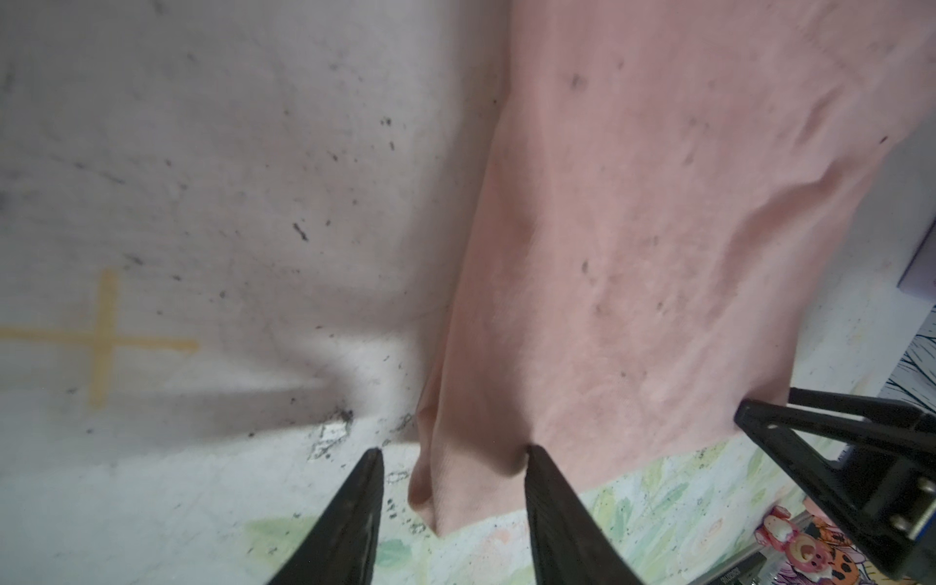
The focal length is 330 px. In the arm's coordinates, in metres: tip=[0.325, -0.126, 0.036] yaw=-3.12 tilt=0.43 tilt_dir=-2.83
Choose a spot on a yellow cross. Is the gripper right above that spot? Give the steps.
Yellow cross: pixel (102, 338)
Where the gripper would land: (436, 437)
Offset right in the image ≈ -0.073 m
Offset up in the image ≈ 0.045 m
Image right, in the arm's axes = (cos(yaw), sin(yaw)) = (cos(-3.12), sin(-3.12)) = (-1.000, -0.022)
Image up, in the arm's axes = (-sin(yaw), cos(yaw)) = (0.022, -1.000)
Move = offset right · image right + offset up · image up = -0.073 · (-1.000, -0.022) + 0.045 · (0.022, -1.000) = (0.074, -0.043) m
Goal = tip + move = (0.325, -0.126) + (0.074, -0.043) = (0.399, -0.169) m
Distance to move = √(0.074² + (-0.043)²) = 0.086 m
Lined up (within 0.02 m)? 0.086 ≥ 0.02, so no
